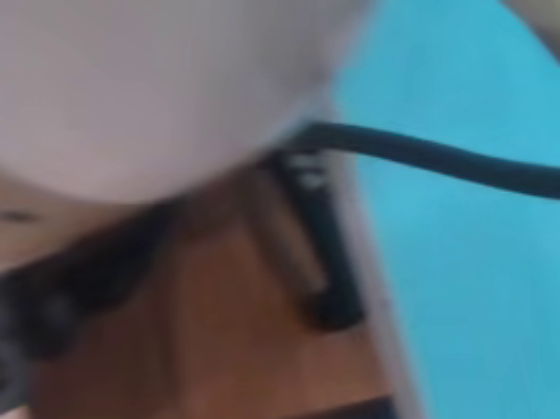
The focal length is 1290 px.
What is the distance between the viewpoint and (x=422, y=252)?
1.401 ft

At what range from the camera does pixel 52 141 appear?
0.158 m

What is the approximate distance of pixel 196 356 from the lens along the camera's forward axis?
1.406 metres

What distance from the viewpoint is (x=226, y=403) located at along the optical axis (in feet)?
4.644

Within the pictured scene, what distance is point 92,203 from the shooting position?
0.561 ft

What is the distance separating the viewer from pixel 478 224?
455mm

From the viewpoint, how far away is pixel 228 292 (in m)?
1.463

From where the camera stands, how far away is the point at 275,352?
1.486m

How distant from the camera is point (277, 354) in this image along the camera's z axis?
1.488 m
